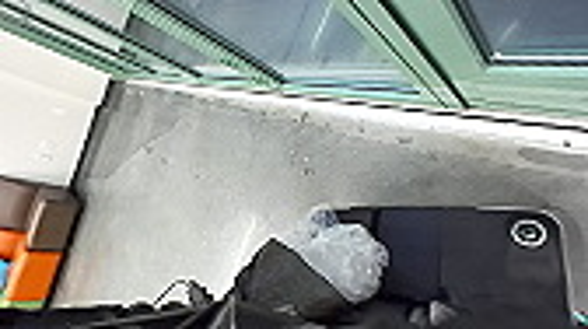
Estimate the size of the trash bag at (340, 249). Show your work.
Real size ~ 23.4 cm
Edge pixels: (309, 222), (380, 285)
Size in the image = sqrt((380 - 309)**2 + (285 - 222)**2) = 95 px
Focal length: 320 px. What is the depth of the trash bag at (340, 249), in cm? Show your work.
Distance from the camera = focal length * real size / size in the image = 320 * 23.4 / 95 = 78.8 cm
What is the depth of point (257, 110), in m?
1.852
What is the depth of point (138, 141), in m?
3.017
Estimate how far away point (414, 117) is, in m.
1.172
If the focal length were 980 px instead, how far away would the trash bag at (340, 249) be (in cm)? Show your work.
Distance from the camera = focal length * real size / size in the image = 980 * 23.4 / 95 = 241.4 cm
